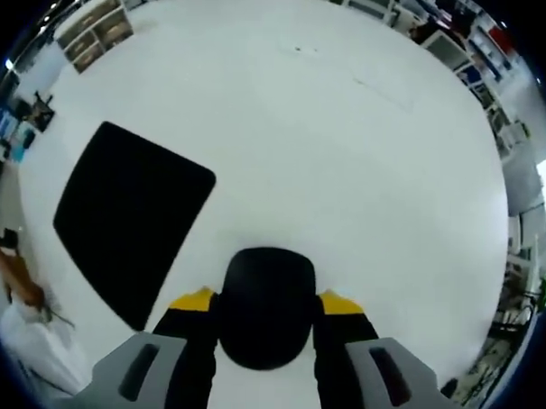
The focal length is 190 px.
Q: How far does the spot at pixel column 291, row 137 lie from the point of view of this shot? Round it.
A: Its depth is about 20 centimetres.
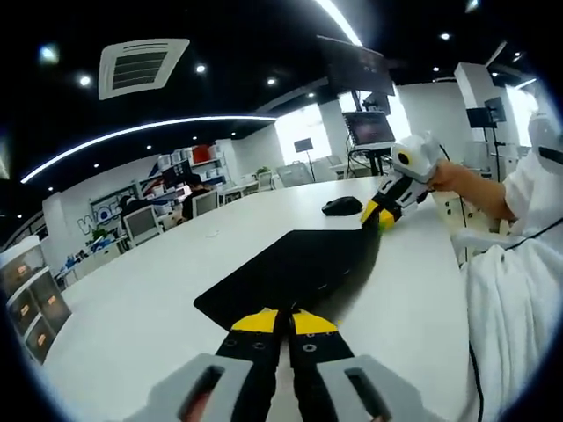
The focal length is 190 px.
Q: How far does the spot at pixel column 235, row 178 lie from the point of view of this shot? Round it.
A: Its depth is about 584 centimetres.
